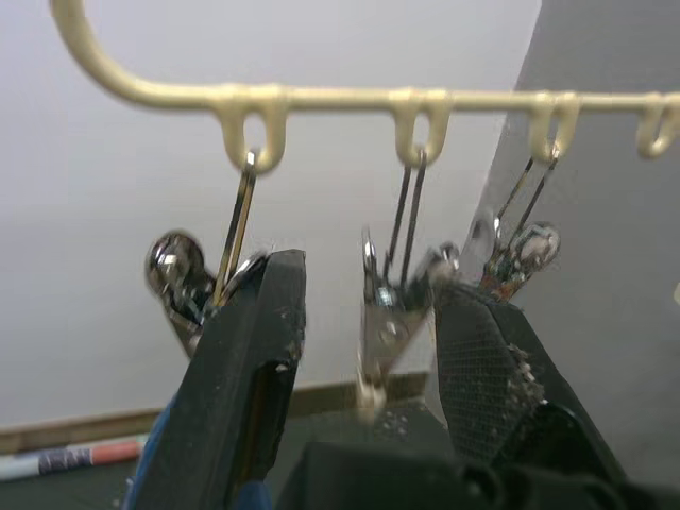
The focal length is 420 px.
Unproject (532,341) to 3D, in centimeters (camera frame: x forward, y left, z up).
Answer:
(7.4, -3.4, -1.5)

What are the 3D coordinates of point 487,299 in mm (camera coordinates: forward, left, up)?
(86, -30, -9)

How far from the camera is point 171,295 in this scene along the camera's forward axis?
3.88 inches

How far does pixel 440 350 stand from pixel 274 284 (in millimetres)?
41

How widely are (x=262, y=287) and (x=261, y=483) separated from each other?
0.033 m

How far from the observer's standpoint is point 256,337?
6.6 centimetres

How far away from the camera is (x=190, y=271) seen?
0.331ft

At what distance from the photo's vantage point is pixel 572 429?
0.061 m

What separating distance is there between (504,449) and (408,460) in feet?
0.084

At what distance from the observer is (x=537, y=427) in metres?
0.063

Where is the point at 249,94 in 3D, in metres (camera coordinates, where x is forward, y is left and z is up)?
(0.131, 0.029, 0.051)

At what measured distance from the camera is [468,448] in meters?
0.074

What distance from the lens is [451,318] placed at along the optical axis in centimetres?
9.3

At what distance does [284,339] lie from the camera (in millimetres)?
66

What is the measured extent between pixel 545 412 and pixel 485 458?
14mm

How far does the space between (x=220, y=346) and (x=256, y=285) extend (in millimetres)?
21

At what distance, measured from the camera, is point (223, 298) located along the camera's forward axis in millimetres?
82
